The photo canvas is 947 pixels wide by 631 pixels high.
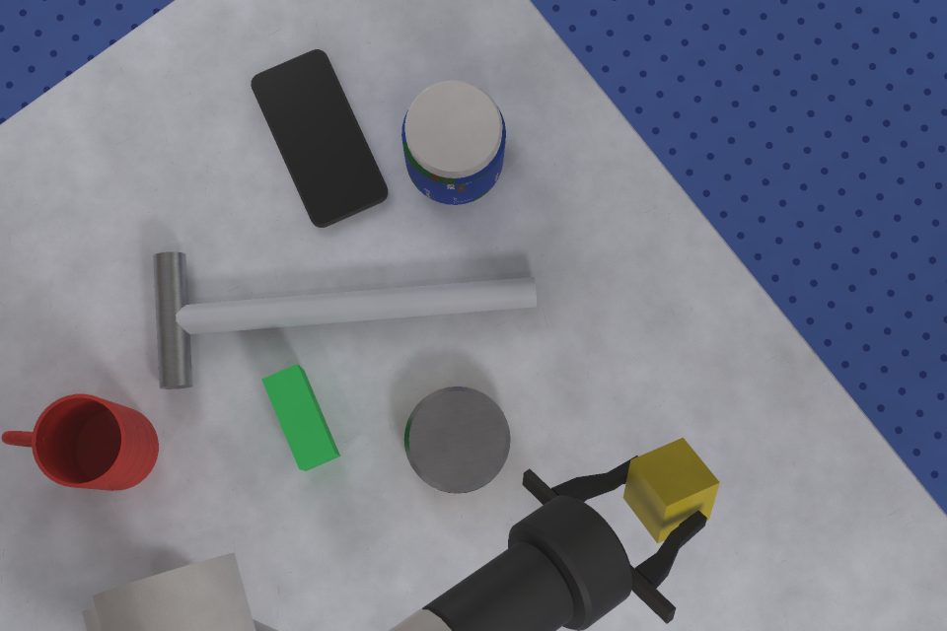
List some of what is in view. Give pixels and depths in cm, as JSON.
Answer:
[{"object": "block", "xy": [301, 417], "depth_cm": 108.5}, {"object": "mug", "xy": [91, 444], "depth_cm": 112.4}]

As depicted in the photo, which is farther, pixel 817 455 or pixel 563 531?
pixel 817 455

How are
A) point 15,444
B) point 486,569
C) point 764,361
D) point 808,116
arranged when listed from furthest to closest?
1. point 808,116
2. point 764,361
3. point 15,444
4. point 486,569

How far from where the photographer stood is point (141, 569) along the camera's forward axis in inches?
43.82

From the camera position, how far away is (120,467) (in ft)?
3.371

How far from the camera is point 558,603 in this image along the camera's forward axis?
2.641ft

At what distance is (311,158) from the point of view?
45.51 inches

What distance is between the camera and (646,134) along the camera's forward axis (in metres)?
2.008

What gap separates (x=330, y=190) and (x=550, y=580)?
0.464 m

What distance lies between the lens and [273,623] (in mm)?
1108

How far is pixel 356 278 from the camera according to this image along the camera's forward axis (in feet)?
3.771

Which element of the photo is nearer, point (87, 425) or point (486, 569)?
point (486, 569)

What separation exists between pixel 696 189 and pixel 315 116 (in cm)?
95.2

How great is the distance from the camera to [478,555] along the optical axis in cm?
111.7

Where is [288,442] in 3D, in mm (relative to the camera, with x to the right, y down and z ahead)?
(-145, 100, 1082)

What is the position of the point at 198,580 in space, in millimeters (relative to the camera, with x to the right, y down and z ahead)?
(-133, 128, 667)

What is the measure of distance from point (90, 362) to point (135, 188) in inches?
5.93

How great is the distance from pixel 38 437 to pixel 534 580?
427mm
